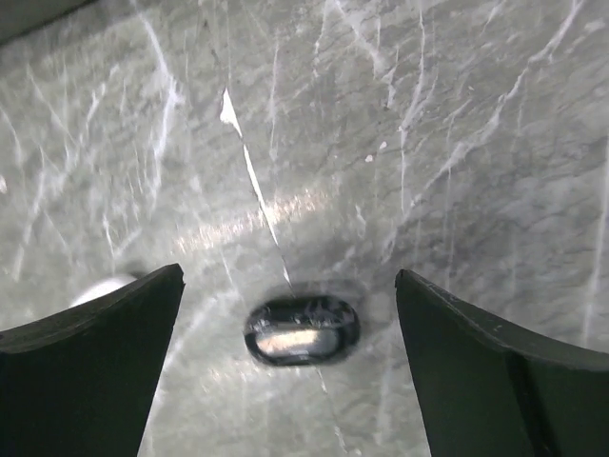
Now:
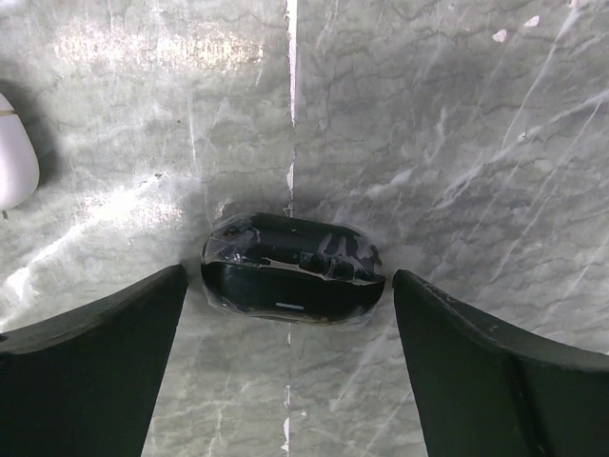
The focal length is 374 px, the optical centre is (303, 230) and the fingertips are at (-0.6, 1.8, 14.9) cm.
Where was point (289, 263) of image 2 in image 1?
[289, 323]
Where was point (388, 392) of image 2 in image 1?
[416, 416]
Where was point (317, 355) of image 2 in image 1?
[348, 395]
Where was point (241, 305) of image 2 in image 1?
[270, 358]
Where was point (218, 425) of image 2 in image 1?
out of view
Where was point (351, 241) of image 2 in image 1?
[325, 301]
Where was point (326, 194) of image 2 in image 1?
[310, 278]
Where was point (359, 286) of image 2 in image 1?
[336, 327]
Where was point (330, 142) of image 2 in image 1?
[300, 247]
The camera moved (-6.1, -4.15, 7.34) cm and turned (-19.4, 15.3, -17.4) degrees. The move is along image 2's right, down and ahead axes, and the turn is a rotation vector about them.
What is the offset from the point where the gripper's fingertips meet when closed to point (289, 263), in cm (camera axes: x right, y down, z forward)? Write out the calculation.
Match in image 1: (289, 323)
Lens distortion: small
Without the rotation = (289, 323) rotated by (19.4, -15.3, 17.4) degrees = (179, 173)
Parallax in x = 179 − 289 = -110 px
Pixels from centre = 179 − 303 = -124 px
Depth = (focal length × move right − pixels from centre × move ahead) / parallax = (374 × (-6.1) − (-124) × 7.34) / (-110) = (-2281.4 − (-910.16)) / (-110) = -1371.24 / (-110) = 12.5 cm
Right of the camera = (x − centre x) × depth / focal length = (289 − 303) × 12.5 / 374 = -0.5 cm
Down from the camera = (y − centre y) × depth / focal length = (263 − 230) × 12.5 / 374 = 1.1 cm
Offset = (right, down, depth) − fingertips = (-0.5, 1.1, 12.5) − (-0.6, 1.8, 14.9) = (0.1, -0.7, -2.4) cm
Would closing now pinch that exact spot? no
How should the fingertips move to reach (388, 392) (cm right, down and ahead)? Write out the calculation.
Match in image 1: (416, 416)
Lens distortion: small
Without the rotation = (416, 416) rotated by (19.4, -15.3, 17.4) degrees = (273, 282)
Parallax in x = 273 − 388 = -115 px
Pixels from centre = 273 − 303 = -30 px
Depth = (focal length × move right − pixels from centre × move ahead) / parallax = (374 × (-6.1) − (-30) × 7.34) / (-115) = (-2281.4 − (-220.2)) / (-115) = -2061.2 / (-115) = 17.9 cm
Right of the camera = (x − centre x) × depth / focal length = (388 − 303) × 17.9 / 374 = 4.1 cm
Down from the camera = (y − centre y) × depth / focal length = (392 − 230) × 17.9 / 374 = 7.8 cm
Offset = (right, down, depth) − fingertips = (4.1, 7.8, 17.9) − (-0.6, 1.8, 14.9) = (4.7, 6.0, 3.0) cm
Would closing now pinch that exact spot? no
